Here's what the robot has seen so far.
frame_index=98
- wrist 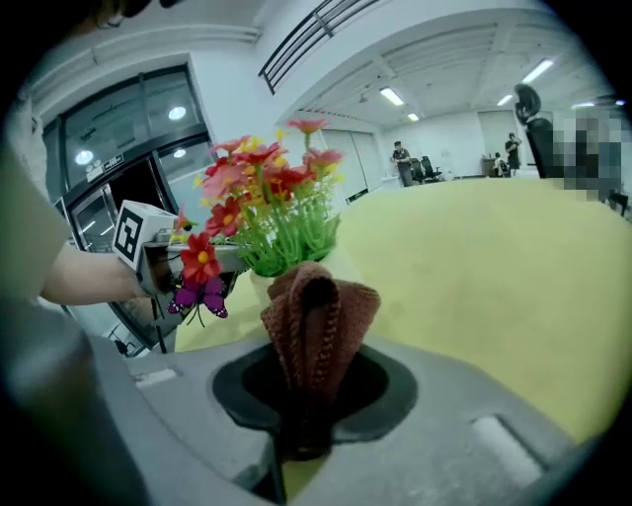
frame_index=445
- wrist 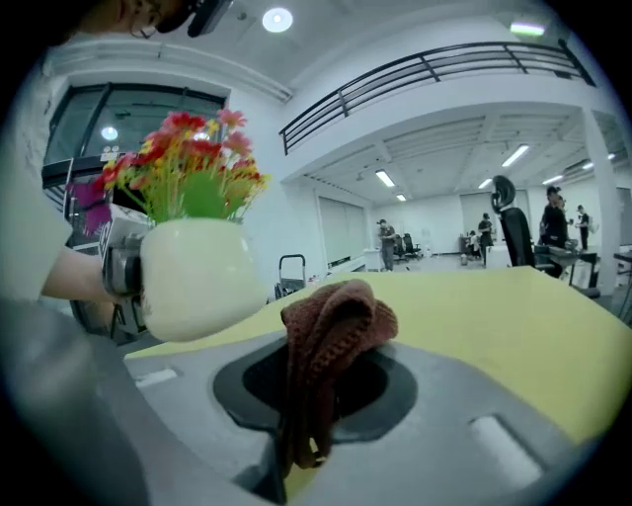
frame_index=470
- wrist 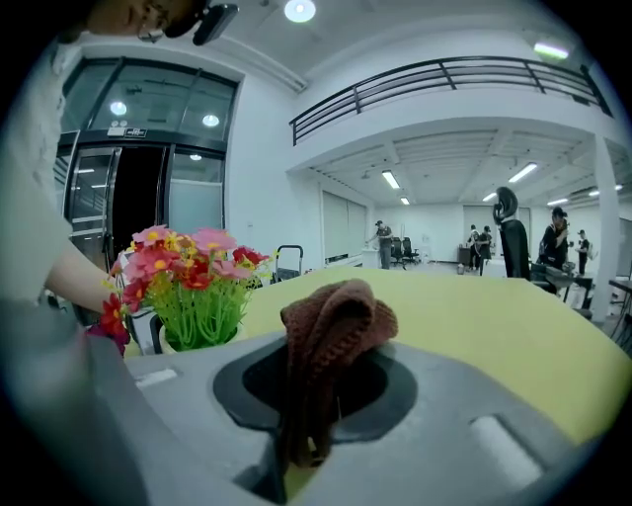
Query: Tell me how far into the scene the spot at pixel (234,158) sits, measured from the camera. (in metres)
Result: Estimated at 2.09 m.
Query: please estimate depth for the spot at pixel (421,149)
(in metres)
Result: Maybe 2.17 m.
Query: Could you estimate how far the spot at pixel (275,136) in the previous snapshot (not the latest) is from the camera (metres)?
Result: 2.81 m, roughly.
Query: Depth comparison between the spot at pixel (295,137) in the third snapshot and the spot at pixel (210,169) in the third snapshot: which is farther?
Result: The spot at pixel (295,137) in the third snapshot.
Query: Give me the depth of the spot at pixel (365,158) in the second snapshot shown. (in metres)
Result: Roughly 2.79 m from the viewpoint.
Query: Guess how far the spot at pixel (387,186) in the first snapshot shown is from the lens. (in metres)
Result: Maybe 3.95 m.
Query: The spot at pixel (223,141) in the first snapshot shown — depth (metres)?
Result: Close to 1.78 m.
